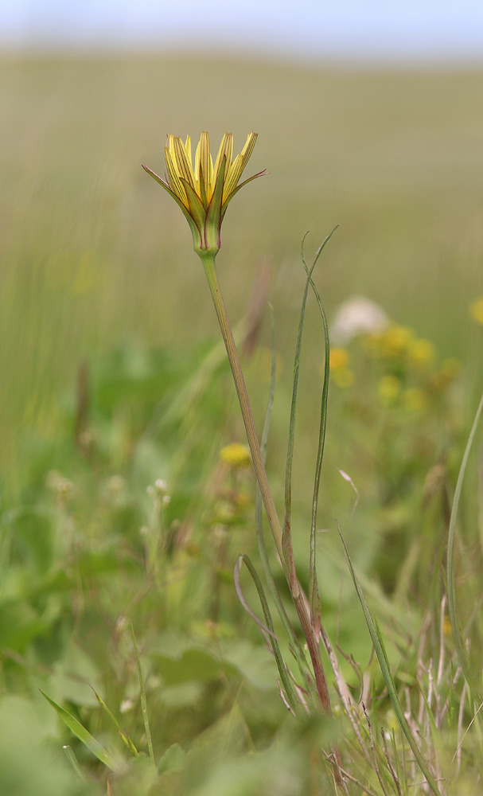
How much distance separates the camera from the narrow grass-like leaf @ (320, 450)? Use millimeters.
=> Looks like 264 millimeters.
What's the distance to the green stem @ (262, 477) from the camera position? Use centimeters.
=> Approximately 25.5 centimeters.
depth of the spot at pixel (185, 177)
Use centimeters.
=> Roughly 24.5 centimeters from the viewpoint.
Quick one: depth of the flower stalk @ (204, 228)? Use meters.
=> Depth: 0.249 meters.
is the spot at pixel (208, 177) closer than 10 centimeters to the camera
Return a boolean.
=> false
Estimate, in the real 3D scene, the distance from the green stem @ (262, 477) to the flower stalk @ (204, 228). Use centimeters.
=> That's roughly 6.7 centimeters.
